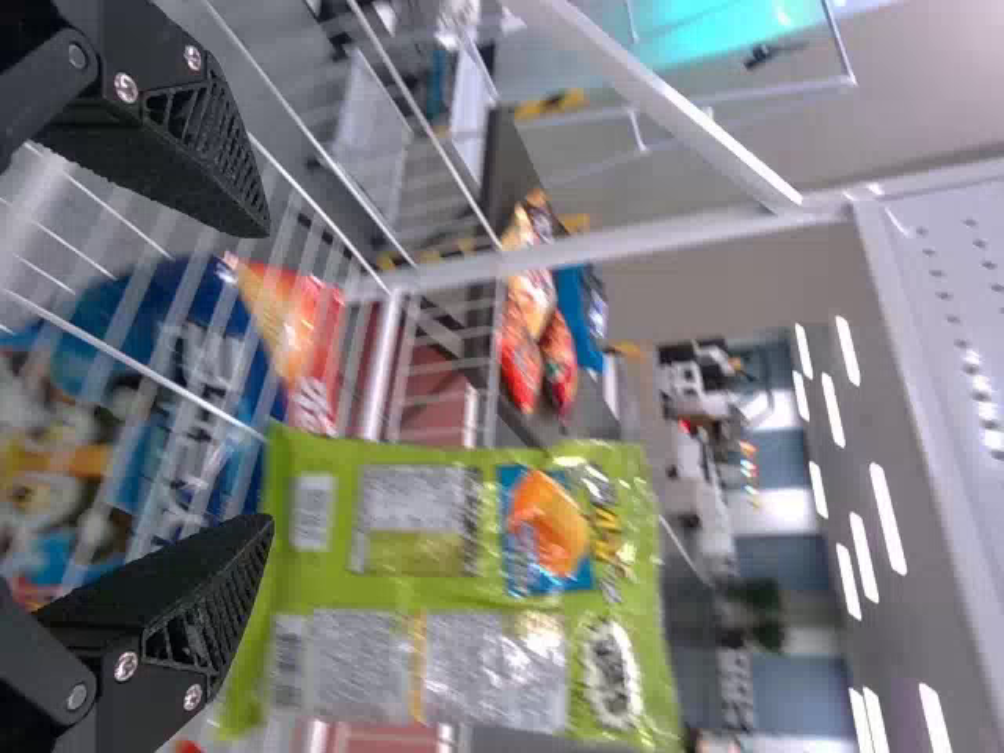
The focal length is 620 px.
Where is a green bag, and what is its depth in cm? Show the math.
Location: (476, 587)
Edges: (450, 720), (458, 451)
Span in pixels = sqrt((458 - 450)^2 + (720 - 451)^2) = 269 px
Real span: about 13.1 cm
Distance = focal length * real span / span in pixels = 620 * 13.1 / 269 = 30.2 cm
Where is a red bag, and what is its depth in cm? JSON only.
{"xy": [556, 344], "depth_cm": 141.5}
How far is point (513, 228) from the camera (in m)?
1.299
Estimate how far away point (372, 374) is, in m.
0.482
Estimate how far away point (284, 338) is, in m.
0.409
